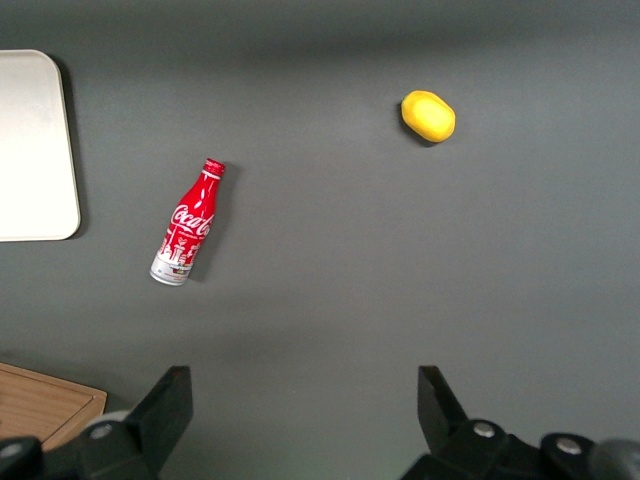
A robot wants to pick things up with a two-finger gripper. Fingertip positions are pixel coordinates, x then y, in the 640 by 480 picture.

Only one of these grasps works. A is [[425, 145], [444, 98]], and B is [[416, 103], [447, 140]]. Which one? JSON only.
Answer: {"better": "A", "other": "finger_hits_object"}

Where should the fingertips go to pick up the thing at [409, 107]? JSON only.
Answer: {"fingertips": [[411, 138], [441, 95]]}

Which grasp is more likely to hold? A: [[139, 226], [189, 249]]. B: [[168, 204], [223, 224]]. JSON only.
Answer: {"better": "B", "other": "finger_hits_object"}

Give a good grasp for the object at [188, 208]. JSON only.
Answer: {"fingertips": [[170, 211], [216, 231]]}

